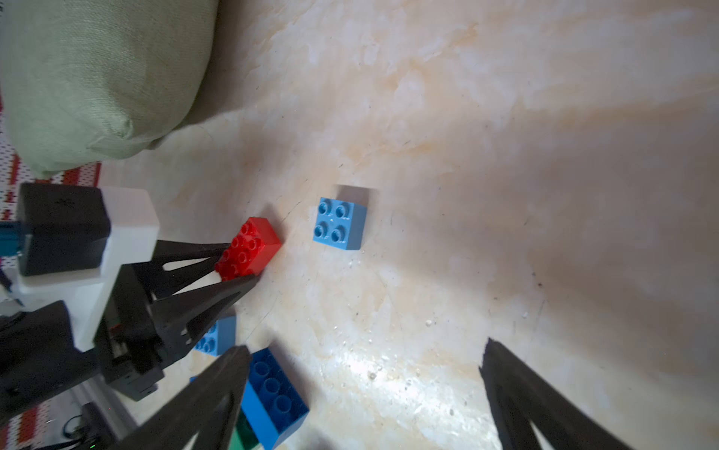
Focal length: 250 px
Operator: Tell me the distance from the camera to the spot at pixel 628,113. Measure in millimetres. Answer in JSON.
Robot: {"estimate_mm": 126}
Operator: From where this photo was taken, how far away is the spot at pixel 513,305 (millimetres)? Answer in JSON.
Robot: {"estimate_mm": 142}
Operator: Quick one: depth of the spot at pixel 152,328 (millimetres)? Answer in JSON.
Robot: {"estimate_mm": 177}
